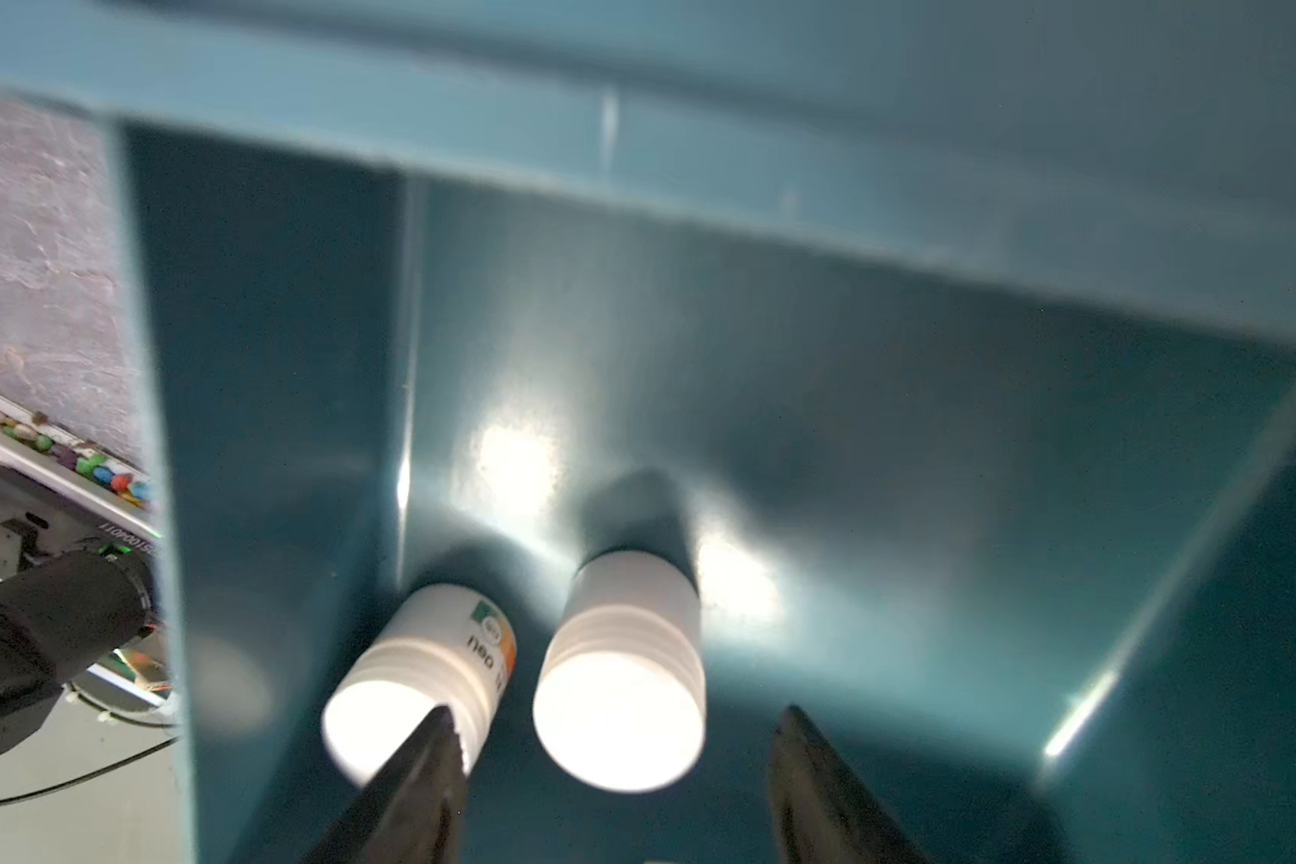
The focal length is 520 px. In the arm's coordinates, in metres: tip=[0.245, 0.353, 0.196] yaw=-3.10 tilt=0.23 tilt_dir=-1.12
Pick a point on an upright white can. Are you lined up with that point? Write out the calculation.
Upright white can: at (619, 676)
Spot straight below the gripper: (614, 708)
Gap right in the image ≈ 0.001 m
Gap up in the image ≈ 0.007 m
Image right, in the arm's axes = (cos(yaw), sin(yaw)) = (cos(-3.10), sin(-3.10)) = (-0.999, -0.042)
Image up, in the arm's axes = (-sin(yaw), cos(yaw)) = (0.042, -0.999)
Move = gap right · image right + gap up · image up = 0.001 · (-0.999, -0.042) + 0.007 · (0.042, -0.999) = (-0.001, -0.007) m
New position = tip + move = (0.245, 0.353) + (-0.001, -0.007) = (0.244, 0.346) m
Distance to move = √((-0.001)² + (-0.007)²) = 0.007 m
Lined up (within 0.02 m)? 0.007 < 0.02, so yes
